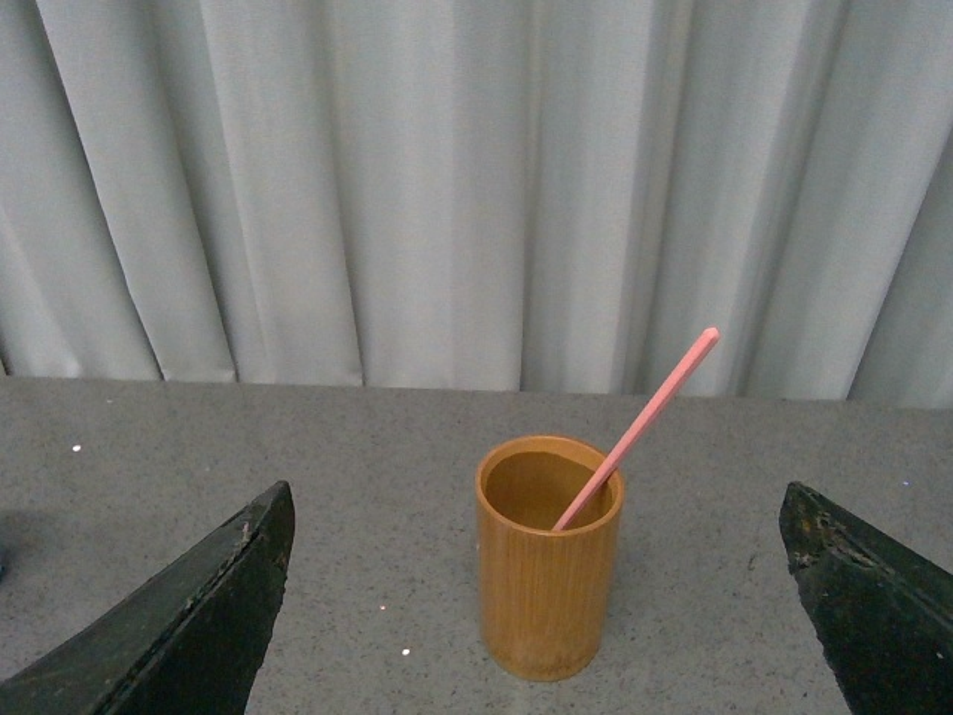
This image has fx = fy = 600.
Getting the fingertips onto the cup at (x=544, y=577) requires moving 27 millimetres to the right, 183 millimetres down and 138 millimetres forward.
